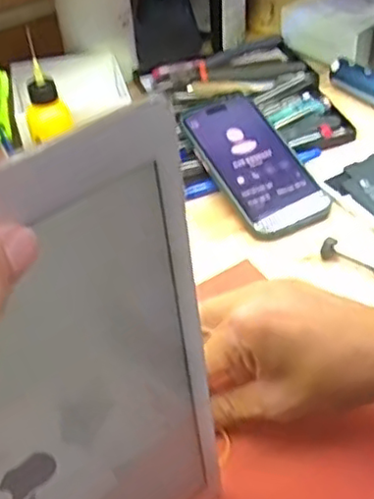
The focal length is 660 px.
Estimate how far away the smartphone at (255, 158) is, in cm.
56.8
